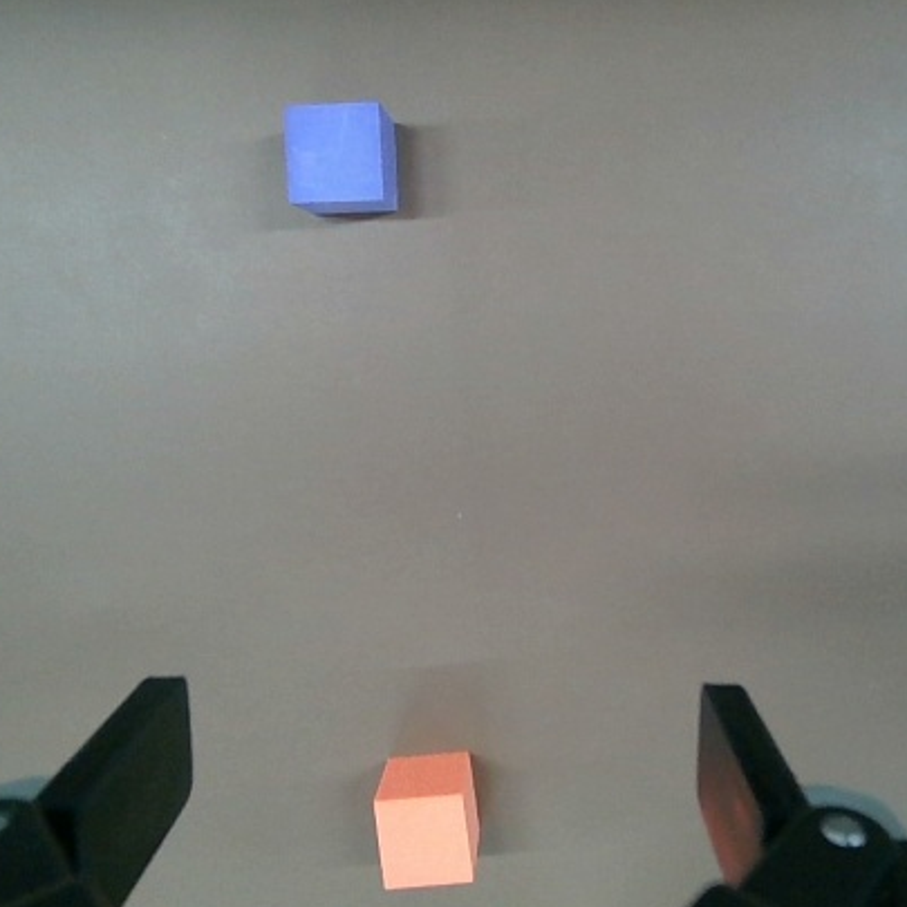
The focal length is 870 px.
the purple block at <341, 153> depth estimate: 53.0 centimeters
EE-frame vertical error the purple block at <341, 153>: up by 15.7 centimeters
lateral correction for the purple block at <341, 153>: left by 8.8 centimeters
